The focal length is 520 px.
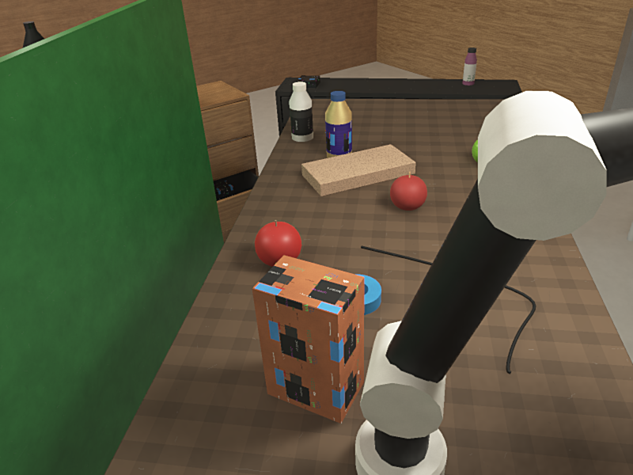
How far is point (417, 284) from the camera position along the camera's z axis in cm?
75.5

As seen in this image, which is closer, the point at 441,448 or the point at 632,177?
the point at 632,177

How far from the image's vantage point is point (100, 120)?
102.6cm

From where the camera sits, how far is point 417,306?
39.0 cm

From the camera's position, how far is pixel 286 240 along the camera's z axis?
0.767m

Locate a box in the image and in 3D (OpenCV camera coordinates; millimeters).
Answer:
(357,169), at (80, -132, 1016)

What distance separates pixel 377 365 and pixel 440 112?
1.029 metres

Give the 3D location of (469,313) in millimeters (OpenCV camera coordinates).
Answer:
(107, 53, 363)

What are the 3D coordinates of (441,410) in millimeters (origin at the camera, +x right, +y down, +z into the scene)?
(99, 137, 412)

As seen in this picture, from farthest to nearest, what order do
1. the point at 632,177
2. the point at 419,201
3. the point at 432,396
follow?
the point at 419,201 → the point at 432,396 → the point at 632,177

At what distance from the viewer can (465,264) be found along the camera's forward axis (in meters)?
0.344

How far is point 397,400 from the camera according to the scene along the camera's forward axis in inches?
16.30

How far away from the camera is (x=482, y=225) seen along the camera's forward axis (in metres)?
0.327

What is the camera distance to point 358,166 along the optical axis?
1027 mm

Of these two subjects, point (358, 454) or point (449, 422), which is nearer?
point (358, 454)

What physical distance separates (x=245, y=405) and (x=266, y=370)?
0.169 feet

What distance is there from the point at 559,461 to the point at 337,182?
607 mm

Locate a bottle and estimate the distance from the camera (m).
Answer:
[301, 113], 1.172 m

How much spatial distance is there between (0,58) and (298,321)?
2.092 feet
